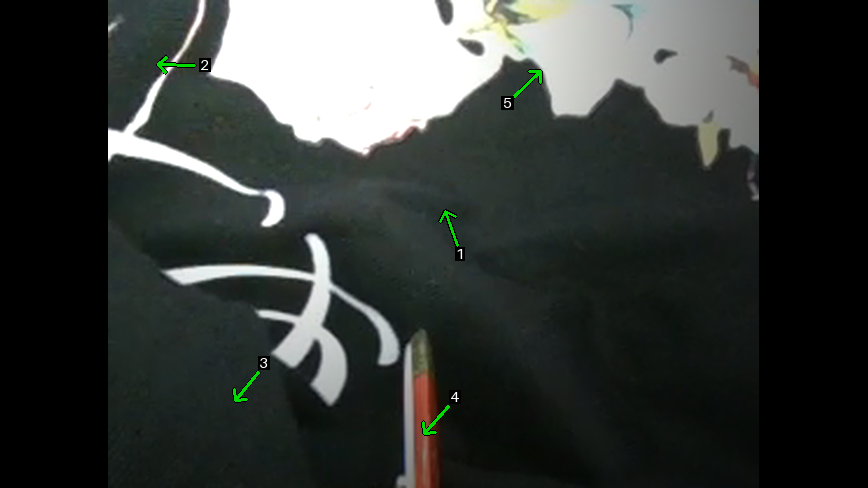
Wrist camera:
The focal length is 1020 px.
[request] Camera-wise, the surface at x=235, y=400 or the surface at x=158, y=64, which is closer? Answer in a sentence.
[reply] That's the surface at x=235, y=400.
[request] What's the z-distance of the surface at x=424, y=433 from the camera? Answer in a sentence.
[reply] The depth is 13 centimeters.
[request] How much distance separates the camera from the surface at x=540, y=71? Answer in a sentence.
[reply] The surface at x=540, y=71 sits about 19 centimeters away.
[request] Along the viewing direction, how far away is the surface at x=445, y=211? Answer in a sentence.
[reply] That's 18 centimeters.
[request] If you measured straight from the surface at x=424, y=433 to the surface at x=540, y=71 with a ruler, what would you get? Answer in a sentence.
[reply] The distance is about 8 centimeters.
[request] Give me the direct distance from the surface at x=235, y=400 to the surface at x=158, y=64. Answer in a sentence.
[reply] My estimate is 7 centimeters.
